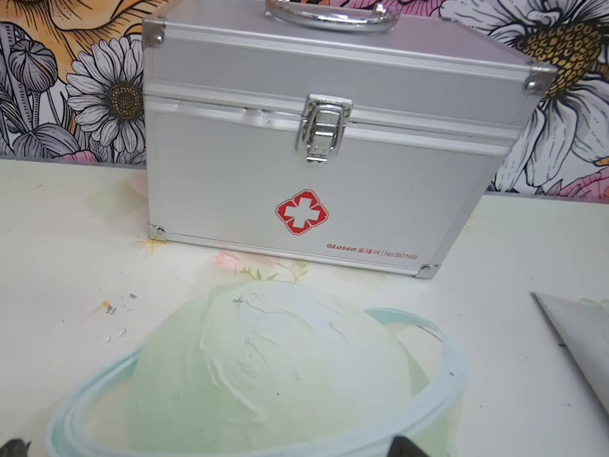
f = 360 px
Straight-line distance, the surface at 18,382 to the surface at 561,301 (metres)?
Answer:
0.415
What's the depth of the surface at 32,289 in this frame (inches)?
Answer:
8.8
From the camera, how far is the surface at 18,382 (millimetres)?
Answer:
174
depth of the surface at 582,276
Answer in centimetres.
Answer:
39.4
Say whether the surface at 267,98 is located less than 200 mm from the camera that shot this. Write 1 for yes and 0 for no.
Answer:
0
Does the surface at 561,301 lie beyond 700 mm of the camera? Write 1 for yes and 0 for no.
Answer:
0
